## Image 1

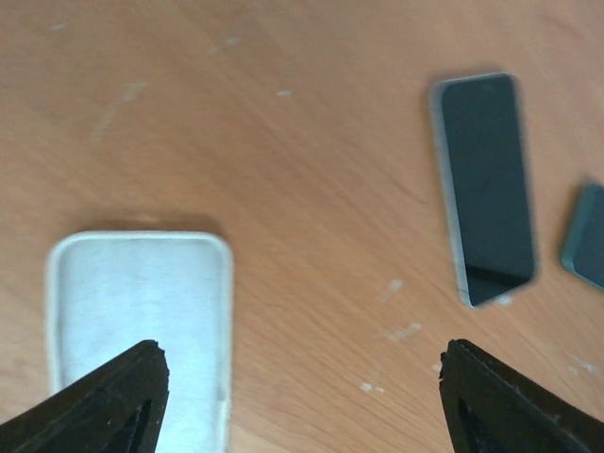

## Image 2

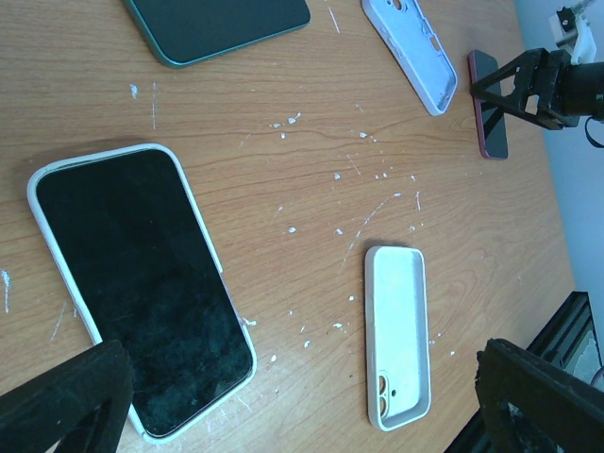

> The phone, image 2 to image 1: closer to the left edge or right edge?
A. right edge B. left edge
A
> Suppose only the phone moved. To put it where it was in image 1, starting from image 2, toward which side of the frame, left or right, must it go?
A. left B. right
B
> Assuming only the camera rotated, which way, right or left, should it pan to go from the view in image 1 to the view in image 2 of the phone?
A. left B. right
B
